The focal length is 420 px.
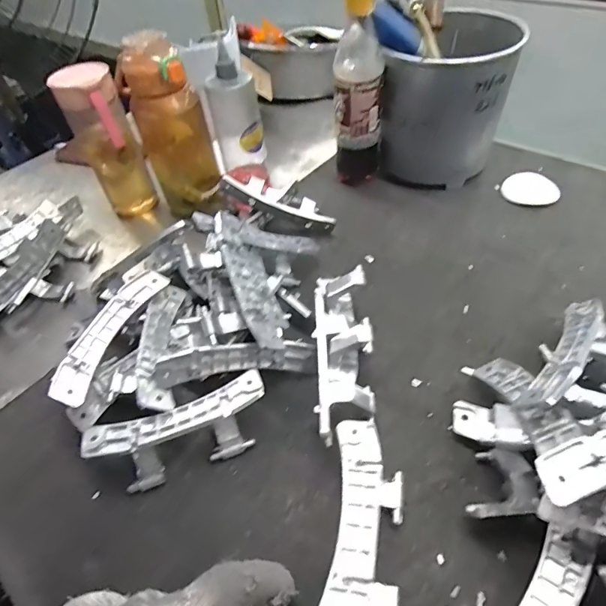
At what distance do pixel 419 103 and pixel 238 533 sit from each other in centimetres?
50.9

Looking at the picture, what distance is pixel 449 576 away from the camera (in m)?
0.305

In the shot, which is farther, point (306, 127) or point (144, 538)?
point (306, 127)

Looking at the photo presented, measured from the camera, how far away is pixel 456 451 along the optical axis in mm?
363

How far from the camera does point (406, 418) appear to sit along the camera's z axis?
38.5 cm

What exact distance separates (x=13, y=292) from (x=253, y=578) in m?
0.425

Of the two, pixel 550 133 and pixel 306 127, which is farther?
pixel 306 127

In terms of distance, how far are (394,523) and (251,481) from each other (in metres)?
0.121

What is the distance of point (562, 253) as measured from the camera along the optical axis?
0.502 m

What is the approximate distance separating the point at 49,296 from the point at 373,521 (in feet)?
1.541

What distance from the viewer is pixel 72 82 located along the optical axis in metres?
0.496

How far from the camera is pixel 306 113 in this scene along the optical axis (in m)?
0.852

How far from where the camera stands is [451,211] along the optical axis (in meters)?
0.577

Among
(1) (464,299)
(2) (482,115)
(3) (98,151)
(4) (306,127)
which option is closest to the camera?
(1) (464,299)

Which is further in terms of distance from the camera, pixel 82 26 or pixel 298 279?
pixel 82 26

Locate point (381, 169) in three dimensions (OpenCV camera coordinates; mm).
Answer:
(116, -199, 629)

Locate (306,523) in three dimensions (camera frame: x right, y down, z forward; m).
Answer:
(0.003, 0.176, 0.339)

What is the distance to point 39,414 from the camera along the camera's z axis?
421mm

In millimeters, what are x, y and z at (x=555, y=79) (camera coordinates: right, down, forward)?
(487, -432, 817)

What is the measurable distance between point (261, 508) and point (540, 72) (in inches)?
36.18

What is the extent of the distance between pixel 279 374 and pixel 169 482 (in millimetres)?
136

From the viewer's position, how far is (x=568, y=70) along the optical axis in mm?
809

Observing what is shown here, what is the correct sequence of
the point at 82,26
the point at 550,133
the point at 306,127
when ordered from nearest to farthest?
1. the point at 550,133
2. the point at 306,127
3. the point at 82,26
